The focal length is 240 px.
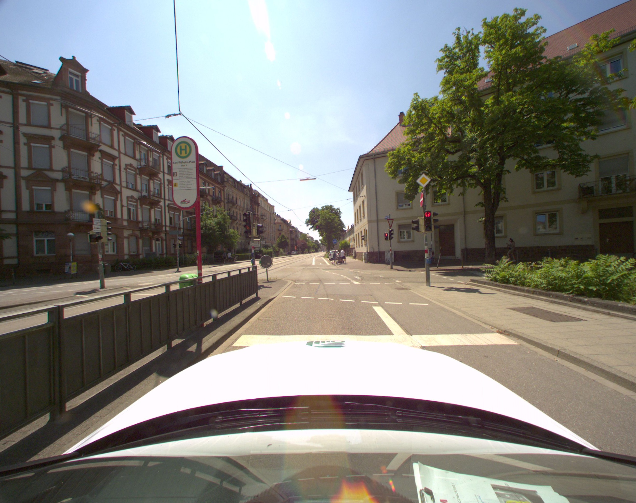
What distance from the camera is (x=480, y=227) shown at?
19185 millimetres

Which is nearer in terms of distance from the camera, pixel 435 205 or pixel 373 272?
pixel 373 272

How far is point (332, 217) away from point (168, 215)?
30629 mm

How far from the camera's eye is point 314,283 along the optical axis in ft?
36.8

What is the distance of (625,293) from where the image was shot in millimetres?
4973

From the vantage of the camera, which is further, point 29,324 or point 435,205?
point 435,205

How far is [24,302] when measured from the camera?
8.09 m

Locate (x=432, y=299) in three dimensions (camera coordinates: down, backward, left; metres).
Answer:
(1.49, -7.36, -3.40)

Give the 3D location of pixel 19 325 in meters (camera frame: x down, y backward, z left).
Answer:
(1.73, -5.55, 7.06)

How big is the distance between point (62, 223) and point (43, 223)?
123 centimetres

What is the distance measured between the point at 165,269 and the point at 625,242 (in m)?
38.3

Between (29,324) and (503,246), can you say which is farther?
(503,246)

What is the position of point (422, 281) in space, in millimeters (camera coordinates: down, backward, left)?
(1436, -11025, -4618)

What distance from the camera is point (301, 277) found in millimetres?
13812

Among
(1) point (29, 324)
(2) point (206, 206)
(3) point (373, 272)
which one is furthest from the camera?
(2) point (206, 206)

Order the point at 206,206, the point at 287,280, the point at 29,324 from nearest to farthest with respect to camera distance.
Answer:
the point at 29,324 → the point at 287,280 → the point at 206,206

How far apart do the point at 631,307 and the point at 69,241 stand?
107 ft

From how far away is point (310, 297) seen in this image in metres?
7.94

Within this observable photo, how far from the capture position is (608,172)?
15.0 metres

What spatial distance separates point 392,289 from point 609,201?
1690 centimetres

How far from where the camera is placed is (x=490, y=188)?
15.5 metres

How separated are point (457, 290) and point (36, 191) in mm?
32026

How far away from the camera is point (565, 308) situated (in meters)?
5.36
